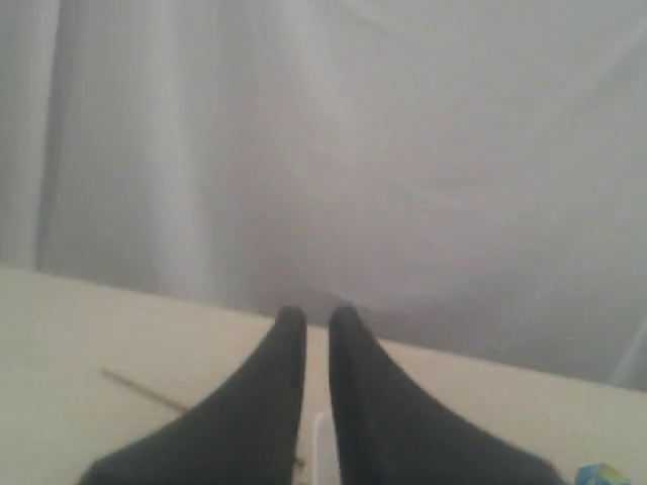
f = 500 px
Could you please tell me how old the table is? The photo can't show that
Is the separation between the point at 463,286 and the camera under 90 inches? Yes
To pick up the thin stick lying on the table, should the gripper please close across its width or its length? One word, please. Width
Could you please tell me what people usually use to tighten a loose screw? A screwdriver
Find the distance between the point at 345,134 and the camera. About 30.5 inches
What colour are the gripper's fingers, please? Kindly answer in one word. Black
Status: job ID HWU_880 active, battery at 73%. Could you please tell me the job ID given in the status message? HWU_880
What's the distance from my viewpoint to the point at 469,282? About 36.0 inches
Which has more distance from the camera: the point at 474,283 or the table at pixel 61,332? The point at 474,283
